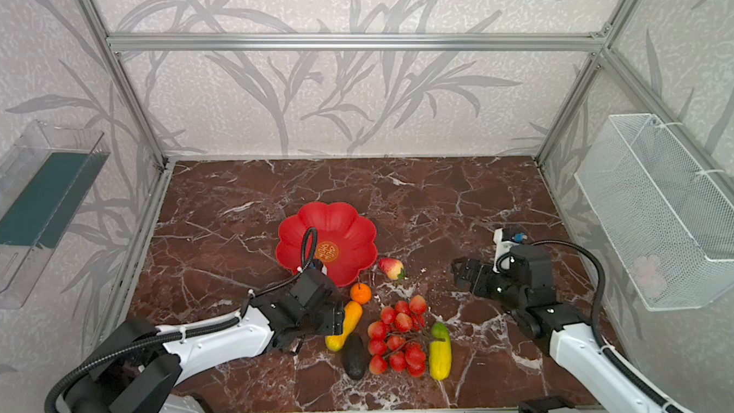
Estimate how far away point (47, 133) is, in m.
0.78
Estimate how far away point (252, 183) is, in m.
1.19
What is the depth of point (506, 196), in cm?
115.7
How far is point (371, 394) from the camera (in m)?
0.81
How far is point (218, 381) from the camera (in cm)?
83.3
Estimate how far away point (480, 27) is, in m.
0.97
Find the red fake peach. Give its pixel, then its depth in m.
(394, 268), 0.949 m
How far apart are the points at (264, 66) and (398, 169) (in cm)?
48.6
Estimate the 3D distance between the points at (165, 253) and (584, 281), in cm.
104.6
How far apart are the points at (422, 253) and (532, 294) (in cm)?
38.7
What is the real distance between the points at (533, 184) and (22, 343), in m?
1.28
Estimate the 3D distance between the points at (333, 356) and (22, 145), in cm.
72.6
